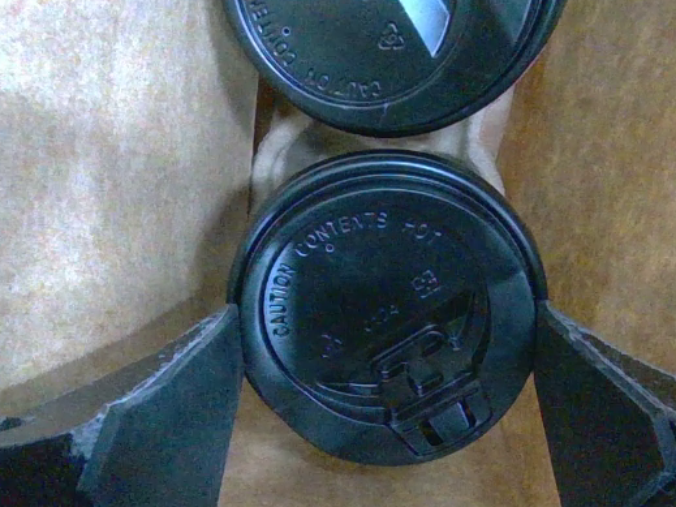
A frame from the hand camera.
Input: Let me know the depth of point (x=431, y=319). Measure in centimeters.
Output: 14.4 cm
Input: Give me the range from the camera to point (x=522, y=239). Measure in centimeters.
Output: 13.7 cm
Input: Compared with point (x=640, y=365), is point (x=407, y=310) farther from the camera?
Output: yes
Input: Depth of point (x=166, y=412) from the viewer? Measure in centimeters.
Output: 9.6 cm
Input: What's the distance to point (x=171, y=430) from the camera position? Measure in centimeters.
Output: 9.9 cm
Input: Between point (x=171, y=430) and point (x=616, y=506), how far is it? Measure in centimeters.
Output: 7.5 cm
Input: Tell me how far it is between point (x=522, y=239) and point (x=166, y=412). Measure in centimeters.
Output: 9.0 cm
